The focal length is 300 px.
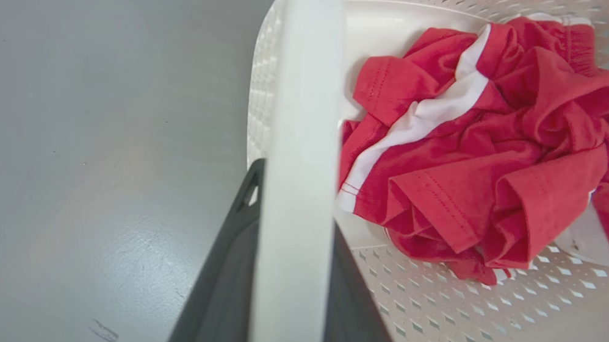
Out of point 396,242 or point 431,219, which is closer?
point 431,219

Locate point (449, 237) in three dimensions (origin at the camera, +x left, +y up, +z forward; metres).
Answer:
(-0.085, -0.039, 0.189)

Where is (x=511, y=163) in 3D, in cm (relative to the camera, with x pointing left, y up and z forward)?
(-11.1, 0.4, 17.2)

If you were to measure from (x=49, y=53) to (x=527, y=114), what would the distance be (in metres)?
0.275

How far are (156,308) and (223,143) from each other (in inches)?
5.08

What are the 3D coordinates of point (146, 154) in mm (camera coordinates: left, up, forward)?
(100, 10, 180)

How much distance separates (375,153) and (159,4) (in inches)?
6.54

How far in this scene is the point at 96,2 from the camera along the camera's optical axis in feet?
0.506

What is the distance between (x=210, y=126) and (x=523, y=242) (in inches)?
7.61

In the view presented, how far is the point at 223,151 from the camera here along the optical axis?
201 mm

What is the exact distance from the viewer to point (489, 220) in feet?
0.600

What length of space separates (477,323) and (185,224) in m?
0.197

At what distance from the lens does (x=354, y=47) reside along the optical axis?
209 millimetres

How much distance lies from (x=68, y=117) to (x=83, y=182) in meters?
0.040

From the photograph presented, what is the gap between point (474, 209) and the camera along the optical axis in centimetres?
18.2

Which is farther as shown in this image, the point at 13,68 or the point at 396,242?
the point at 396,242

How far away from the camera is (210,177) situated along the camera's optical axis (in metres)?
0.202

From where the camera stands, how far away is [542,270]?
0.758 ft

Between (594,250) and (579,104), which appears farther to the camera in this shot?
(594,250)

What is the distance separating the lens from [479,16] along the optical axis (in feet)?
0.679

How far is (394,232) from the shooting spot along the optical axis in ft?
0.746
